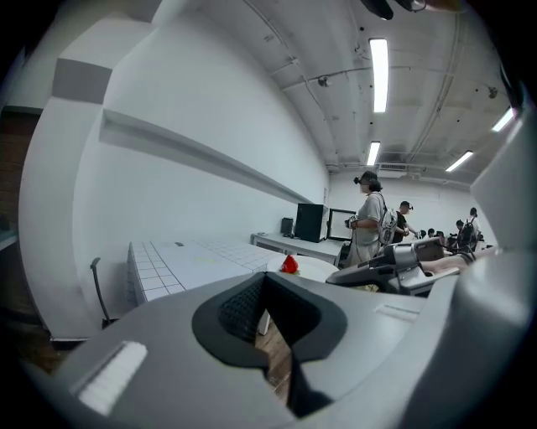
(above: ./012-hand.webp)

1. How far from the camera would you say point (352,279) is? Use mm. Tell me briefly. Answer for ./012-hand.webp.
Approximately 157 mm.
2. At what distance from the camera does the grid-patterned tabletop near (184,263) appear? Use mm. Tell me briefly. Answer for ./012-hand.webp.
Approximately 476 mm.
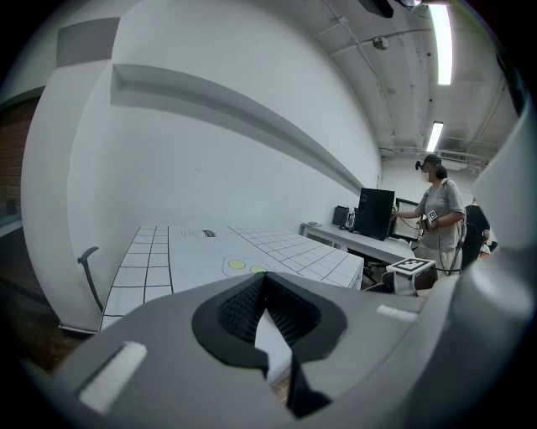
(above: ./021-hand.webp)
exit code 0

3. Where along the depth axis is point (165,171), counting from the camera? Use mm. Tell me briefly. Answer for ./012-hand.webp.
About 709 mm.
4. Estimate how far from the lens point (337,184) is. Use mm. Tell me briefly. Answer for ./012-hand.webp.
About 4557 mm from the camera.
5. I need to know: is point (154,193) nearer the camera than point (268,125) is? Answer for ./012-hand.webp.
yep
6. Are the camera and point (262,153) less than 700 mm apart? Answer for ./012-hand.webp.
nope
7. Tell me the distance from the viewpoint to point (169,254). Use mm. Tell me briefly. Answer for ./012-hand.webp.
Looks like 523 mm.
